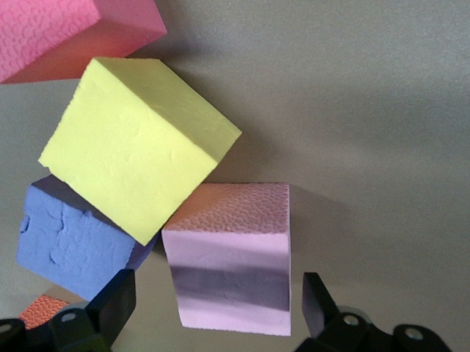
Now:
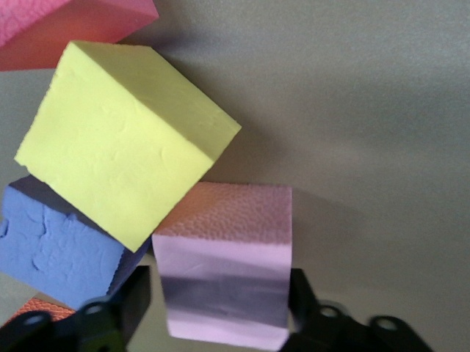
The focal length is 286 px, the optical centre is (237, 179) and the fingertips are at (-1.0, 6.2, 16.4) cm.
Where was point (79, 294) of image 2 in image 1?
[92, 285]
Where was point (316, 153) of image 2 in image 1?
[310, 156]
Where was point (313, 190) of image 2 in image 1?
[308, 188]
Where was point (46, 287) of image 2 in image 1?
[61, 280]
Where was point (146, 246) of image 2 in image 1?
[155, 240]
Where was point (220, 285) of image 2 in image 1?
[226, 274]
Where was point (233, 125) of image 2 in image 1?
[235, 130]
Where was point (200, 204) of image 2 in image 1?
[205, 202]
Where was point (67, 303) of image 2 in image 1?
[80, 294]
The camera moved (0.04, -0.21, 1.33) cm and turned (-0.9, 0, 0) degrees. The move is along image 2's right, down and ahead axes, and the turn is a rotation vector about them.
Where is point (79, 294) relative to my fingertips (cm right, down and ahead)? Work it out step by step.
Match in image 1: (92, 285)
Lens distortion: small
Corrected for the turn = (92, 285) rotated by (0.9, 0, 0) degrees = (93, 280)
Disparity in x = 93 - 79 = 14 px
Pixels from centre = 93 - 237 = -144 px
Depth = (focal length · move right - pixels from centre · move ahead) / disparity = (286 · 0.04 - (-144) · 1.33) / 14 = (11.44 - (-191.52)) / 14 = 202.96 / 14 = 14.5 cm
Right of the camera = (x - centre x) · depth / focal length = (79 - 237) · 14.5 / 286 = -8.0 cm
Down from the camera = (y - centre y) · depth / focal length = (294 - 179) · 14.5 / 286 = 5.8 cm
From the fingertips = (right, down, depth) - fingertips = (-8.0, 5.8, 14.5) - (-1.0, 6.2, 16.4) = (-7.0, -0.4, -1.9) cm
If I closed now, would that point be between the fingertips? no
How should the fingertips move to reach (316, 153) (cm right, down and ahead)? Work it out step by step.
Match in image 1: (310, 156)
Lens distortion: small
Corrected for the turn = (310, 156) rotated by (0.9, 0, 0) degrees = (310, 151)
Disparity in x = 310 - 316 = -6 px, too small to triangulate
Estimated depth ≈ 15.5 cm
Right of the camera = (x - centre x) · depth / focal length = (316 - 237) · 15.5 / 286 = 4.3 cm
Down from the camera = (y - centre y) · depth / focal length = (153 - 179) · 15.5 / 286 = -1.4 cm
From the fingertips = (right, down, depth) - fingertips = (4.3, -1.4, 15.5) - (-1.0, 6.2, 16.4) = (5.3, -7.6, -0.9) cm
If I closed now, would that point be between the fingertips? no
